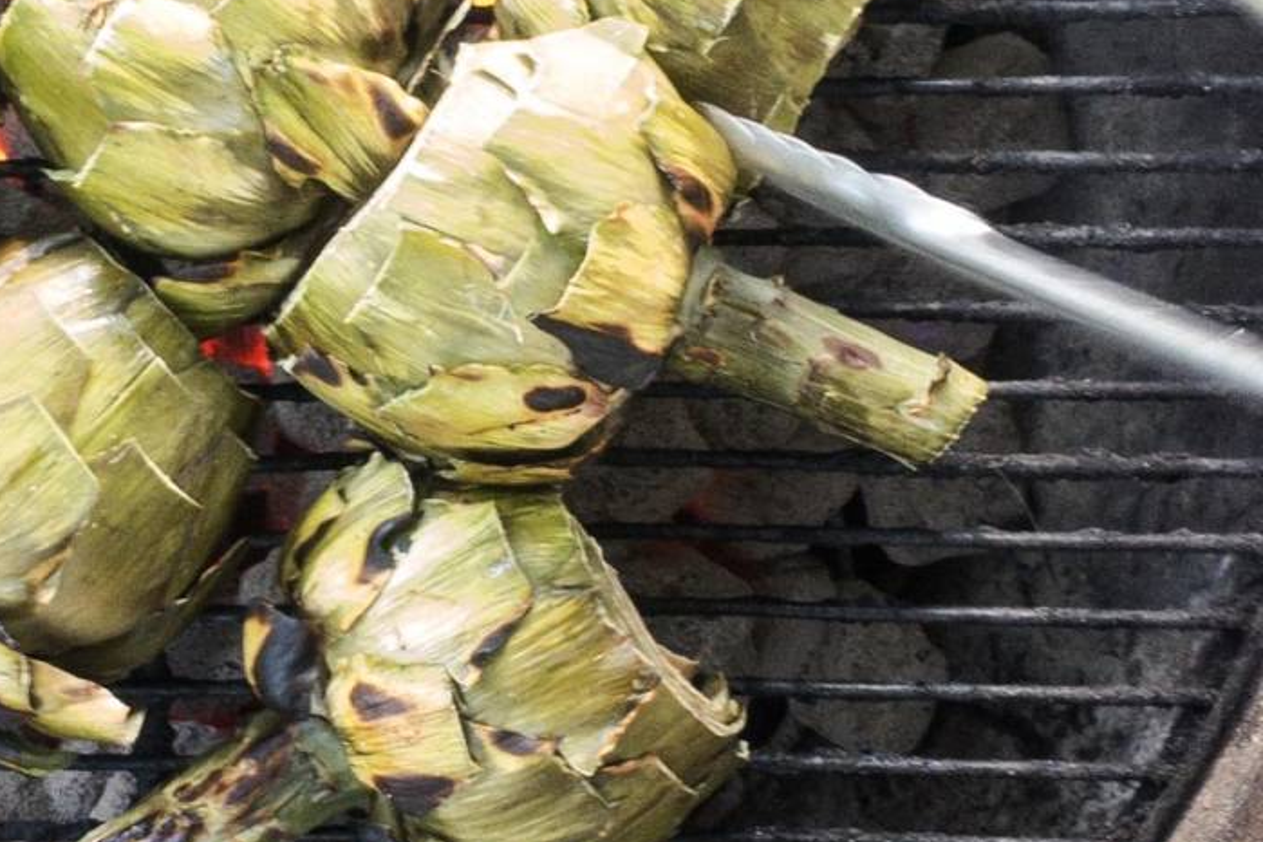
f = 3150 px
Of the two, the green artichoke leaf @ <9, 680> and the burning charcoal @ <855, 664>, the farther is the burning charcoal.
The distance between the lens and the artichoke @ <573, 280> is 0.61 m.
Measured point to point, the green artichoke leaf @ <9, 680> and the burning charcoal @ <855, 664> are 0.29 m apart.
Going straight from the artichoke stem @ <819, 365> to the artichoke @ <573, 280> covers 0.07 m.
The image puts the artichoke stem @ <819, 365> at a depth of 0.65 m.
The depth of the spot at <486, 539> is 0.64 m.
